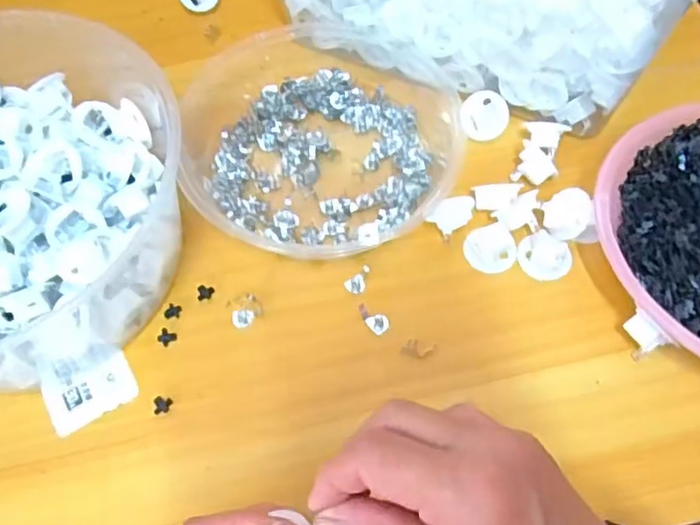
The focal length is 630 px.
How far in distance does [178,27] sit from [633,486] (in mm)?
463

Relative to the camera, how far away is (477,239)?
40.1 cm

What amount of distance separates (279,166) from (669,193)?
0.26m

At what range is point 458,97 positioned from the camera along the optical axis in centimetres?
45.9

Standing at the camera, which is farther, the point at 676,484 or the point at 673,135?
the point at 673,135

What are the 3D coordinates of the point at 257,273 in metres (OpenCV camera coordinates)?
(-0.059, 0.007, 0.401)

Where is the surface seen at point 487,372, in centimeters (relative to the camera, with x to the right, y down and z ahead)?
(8.0, 6.4, 36.6)

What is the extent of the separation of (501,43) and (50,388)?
34.7 cm

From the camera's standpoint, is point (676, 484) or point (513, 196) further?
point (513, 196)

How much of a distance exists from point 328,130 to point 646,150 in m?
0.21

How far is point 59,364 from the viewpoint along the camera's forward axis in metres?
0.36

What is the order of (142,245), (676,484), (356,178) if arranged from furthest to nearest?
(356,178)
(142,245)
(676,484)

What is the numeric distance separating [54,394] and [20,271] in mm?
74

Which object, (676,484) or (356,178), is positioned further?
(356,178)

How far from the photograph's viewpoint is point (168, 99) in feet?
1.13

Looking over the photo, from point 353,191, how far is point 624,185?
0.17 meters

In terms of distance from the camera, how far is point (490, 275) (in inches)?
15.49

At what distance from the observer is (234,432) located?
0.36 metres

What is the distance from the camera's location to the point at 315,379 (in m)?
0.37

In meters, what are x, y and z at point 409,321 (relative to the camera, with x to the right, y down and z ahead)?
(0.036, 0.036, 0.380)

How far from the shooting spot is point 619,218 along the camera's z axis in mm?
387

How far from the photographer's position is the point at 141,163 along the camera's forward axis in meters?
0.39

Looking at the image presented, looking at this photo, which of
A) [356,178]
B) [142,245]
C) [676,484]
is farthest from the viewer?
[356,178]
